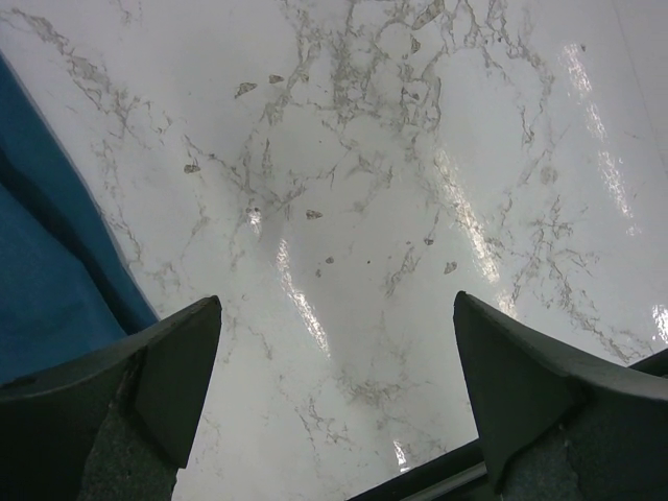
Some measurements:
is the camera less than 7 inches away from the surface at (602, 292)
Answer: no
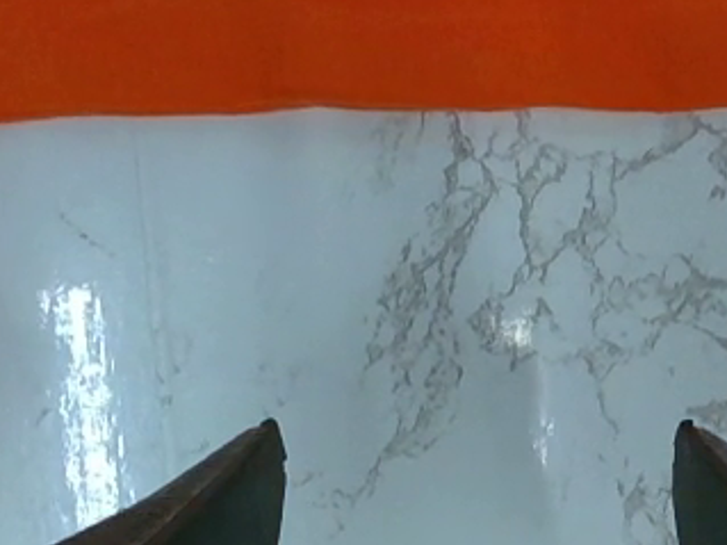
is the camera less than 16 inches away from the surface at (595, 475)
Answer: yes
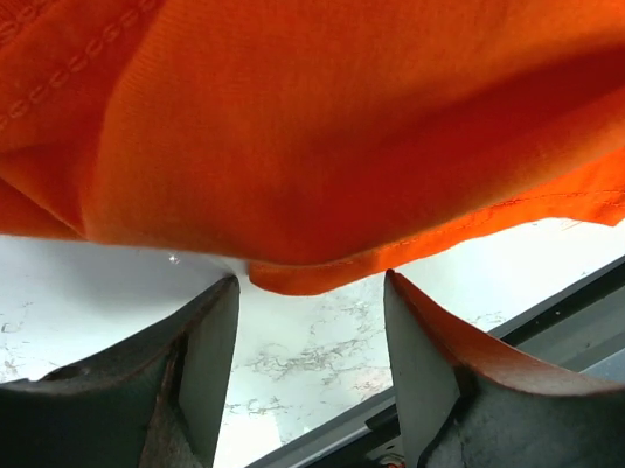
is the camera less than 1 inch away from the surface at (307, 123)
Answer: no
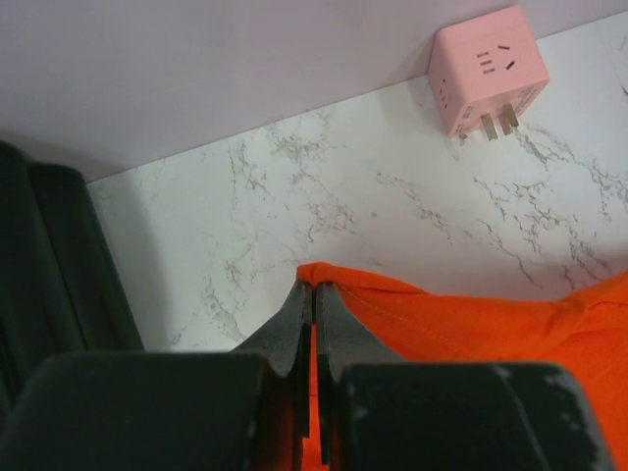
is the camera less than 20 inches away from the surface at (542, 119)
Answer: yes
